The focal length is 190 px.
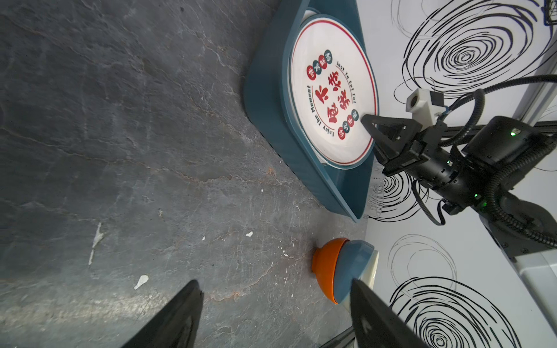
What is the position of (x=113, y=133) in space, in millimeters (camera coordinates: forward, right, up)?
(133, -112, 28)

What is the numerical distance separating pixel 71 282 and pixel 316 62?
32.2 cm

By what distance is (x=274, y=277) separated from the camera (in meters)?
0.29

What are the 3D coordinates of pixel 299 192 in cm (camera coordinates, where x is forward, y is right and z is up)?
(33.6, 3.9, -2.4)

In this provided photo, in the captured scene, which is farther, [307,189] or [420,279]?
[420,279]

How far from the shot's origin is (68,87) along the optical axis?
11.5 cm

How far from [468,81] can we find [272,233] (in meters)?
0.74

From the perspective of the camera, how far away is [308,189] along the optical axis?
36.0cm

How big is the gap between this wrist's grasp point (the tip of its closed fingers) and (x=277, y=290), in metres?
0.23

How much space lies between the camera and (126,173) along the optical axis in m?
0.14

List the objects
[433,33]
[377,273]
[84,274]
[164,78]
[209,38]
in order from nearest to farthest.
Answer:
[84,274] → [164,78] → [209,38] → [433,33] → [377,273]

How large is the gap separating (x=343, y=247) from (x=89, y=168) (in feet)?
1.16

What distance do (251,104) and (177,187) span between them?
0.340 ft

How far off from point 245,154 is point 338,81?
0.19 m

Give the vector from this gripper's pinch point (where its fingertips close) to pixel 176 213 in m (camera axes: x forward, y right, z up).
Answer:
(0.076, -0.087, 0.021)

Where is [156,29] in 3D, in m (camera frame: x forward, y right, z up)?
(0.149, -0.092, 0.106)

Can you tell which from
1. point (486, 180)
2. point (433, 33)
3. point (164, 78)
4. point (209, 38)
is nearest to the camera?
point (164, 78)

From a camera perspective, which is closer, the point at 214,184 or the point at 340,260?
the point at 214,184

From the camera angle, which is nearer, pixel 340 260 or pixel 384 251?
pixel 340 260

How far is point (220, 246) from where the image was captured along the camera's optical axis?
0.21 metres

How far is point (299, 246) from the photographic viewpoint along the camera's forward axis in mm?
347

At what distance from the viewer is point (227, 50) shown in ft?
0.66

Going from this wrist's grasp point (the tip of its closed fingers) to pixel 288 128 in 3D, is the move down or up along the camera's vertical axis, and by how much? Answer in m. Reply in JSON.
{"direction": "up", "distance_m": 0.093}

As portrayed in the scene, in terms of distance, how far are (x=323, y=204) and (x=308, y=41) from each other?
0.26 m

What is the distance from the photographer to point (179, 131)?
0.551ft

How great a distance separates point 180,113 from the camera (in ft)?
0.55

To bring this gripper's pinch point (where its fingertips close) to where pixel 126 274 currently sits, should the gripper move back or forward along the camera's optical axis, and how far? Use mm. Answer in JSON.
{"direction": "forward", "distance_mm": 49}
